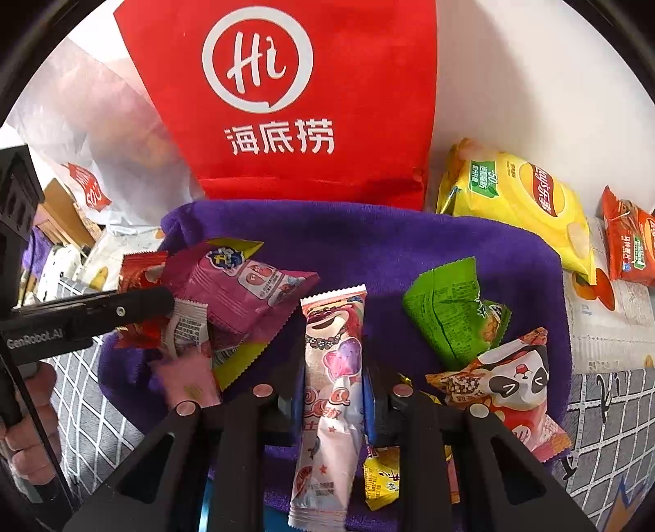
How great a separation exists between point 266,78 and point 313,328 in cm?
15.7

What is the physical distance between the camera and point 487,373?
9.8 cm

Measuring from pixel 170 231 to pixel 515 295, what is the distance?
30.5 cm

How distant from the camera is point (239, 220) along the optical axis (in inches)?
8.52

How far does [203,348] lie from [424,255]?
0.165 metres

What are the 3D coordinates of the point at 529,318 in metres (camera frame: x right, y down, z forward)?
(0.137, 0.028, 0.135)

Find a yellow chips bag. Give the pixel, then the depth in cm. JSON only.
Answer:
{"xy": [520, 201], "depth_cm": 16.5}

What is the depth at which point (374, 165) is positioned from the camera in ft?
0.532

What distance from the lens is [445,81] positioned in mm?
172

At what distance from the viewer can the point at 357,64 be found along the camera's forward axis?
10.3cm

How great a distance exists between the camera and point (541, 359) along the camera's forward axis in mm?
87

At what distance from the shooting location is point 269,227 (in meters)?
0.213

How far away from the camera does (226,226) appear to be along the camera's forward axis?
0.727 feet

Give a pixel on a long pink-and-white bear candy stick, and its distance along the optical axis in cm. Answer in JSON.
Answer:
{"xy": [332, 368], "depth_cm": 9.4}

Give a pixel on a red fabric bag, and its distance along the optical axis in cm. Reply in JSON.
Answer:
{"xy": [287, 102], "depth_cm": 13.7}

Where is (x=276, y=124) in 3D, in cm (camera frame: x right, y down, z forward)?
(-4.0, -11.1, 15.4)

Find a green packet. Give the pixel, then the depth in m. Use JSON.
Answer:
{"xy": [450, 311], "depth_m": 0.125}

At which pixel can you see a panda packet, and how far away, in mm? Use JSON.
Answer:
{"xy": [512, 381], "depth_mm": 86}

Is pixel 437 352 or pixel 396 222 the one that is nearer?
pixel 437 352

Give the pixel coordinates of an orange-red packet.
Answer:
[631, 242]

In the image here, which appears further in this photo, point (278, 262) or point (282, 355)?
point (278, 262)

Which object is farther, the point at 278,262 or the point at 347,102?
the point at 278,262

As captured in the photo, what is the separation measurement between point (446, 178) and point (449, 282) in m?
0.124
